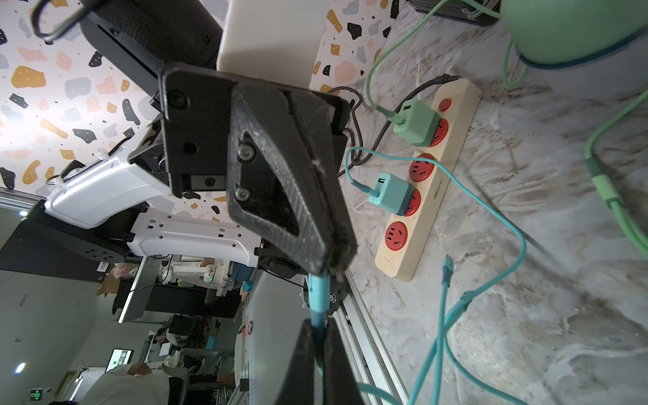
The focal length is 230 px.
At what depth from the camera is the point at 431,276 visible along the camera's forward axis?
272 millimetres

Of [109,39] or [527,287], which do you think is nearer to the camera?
[109,39]

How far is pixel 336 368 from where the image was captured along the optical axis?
68 millimetres

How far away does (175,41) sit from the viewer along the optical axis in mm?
142

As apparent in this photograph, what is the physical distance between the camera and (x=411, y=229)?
28.2cm

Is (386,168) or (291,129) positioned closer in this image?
(291,129)

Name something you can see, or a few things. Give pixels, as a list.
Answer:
- teal cable [318,294]

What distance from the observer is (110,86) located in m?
0.52

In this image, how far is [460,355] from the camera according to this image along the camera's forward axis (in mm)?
223

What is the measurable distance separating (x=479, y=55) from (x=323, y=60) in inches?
15.51

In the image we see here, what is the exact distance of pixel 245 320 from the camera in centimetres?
85.4

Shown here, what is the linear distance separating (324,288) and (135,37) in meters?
0.18

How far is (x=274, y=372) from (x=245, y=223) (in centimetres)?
56.9

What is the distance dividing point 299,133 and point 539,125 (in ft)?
0.86

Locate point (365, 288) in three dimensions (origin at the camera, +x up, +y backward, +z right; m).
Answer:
(-0.130, -0.362, 0.073)

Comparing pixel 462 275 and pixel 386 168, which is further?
pixel 386 168

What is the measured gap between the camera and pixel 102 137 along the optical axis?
55.5 cm

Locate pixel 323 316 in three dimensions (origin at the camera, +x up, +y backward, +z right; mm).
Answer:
(-40, -84, 2)
